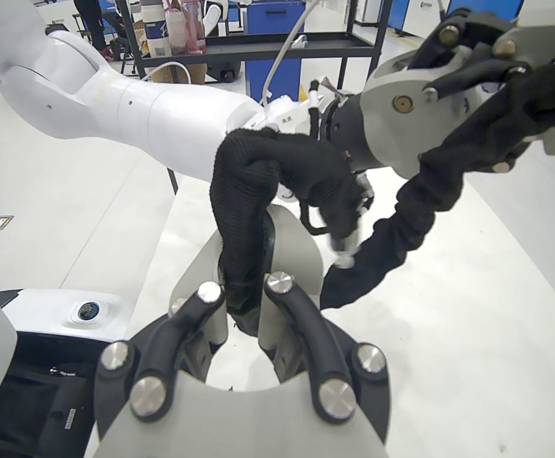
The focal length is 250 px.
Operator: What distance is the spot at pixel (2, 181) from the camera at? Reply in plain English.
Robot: Around 1.45 m.
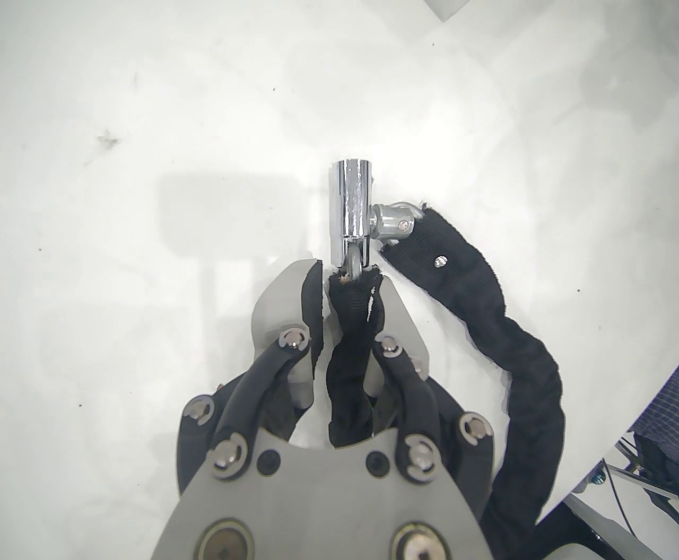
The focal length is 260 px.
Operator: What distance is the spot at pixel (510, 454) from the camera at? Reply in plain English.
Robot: Around 0.17 m.
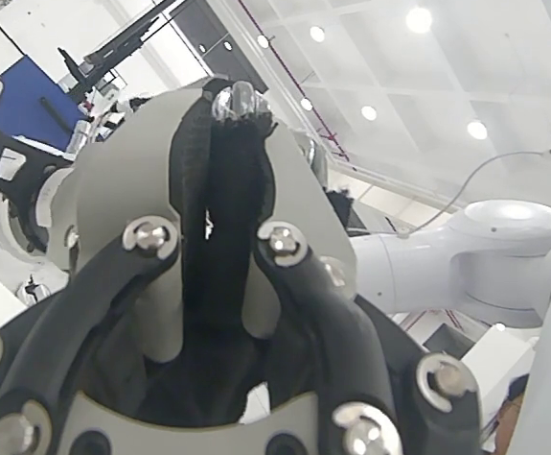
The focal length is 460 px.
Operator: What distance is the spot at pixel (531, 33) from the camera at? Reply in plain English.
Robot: Around 3.55 m.
